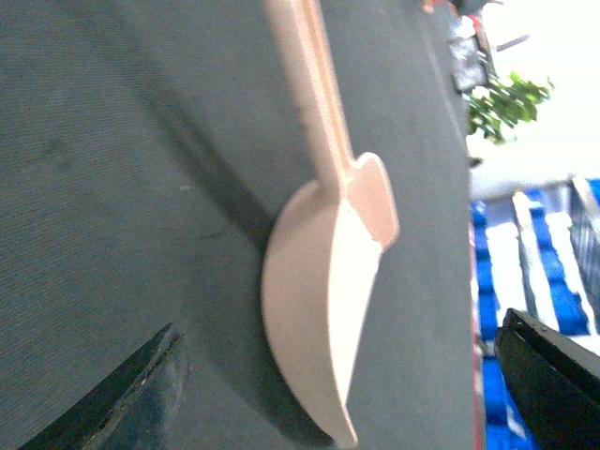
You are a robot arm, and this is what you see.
lens-to-tray @ (x=322, y=282) distance - 9 inches
distance from camera to the spot at pixel (x=286, y=192) - 12 inches
Distance (the tray @ (x=322, y=282), the spot at pixel (x=354, y=77)) - 15 inches
est. distance the spot at pixel (x=517, y=322) to the spot at pixel (x=225, y=260) - 7 inches
relative depth the spot at pixel (x=354, y=77) wrt the spot at pixel (x=225, y=260) - 10 inches
est. distance the spot at pixel (x=132, y=421) to the spot at pixel (x=286, y=192) - 10 inches
the spot at pixel (x=216, y=346) camera depth - 9 inches
